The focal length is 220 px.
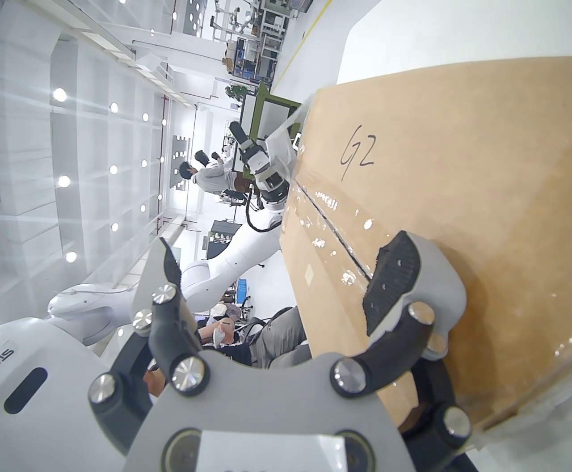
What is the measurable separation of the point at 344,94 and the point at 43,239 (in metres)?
5.47

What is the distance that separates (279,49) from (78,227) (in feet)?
21.47

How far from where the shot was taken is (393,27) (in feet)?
1.17

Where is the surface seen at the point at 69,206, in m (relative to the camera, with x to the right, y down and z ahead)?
(-4.050, -0.465, 4.128)

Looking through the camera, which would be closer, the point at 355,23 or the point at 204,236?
the point at 355,23

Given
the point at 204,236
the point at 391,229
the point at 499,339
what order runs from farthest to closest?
the point at 204,236 > the point at 391,229 > the point at 499,339

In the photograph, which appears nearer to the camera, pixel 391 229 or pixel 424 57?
pixel 391 229

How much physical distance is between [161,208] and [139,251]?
56.67 inches

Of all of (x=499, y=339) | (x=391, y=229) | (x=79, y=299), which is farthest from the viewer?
(x=79, y=299)

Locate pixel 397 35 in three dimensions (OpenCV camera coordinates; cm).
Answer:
(22.0, -34.7, 34.8)

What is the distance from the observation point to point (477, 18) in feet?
0.68

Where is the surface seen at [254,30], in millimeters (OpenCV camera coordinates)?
(-512, -5197, 5298)

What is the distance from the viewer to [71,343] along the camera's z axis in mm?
364

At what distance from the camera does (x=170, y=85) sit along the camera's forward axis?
6007 mm

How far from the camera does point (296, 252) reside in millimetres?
283

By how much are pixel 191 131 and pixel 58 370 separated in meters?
7.34

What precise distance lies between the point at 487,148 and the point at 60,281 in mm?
6004

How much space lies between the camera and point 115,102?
4.77 m

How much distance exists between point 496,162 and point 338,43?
2.82 m

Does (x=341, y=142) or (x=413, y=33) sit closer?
(x=341, y=142)

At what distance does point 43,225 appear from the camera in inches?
143.69

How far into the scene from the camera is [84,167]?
4313 millimetres

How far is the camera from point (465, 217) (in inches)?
3.18
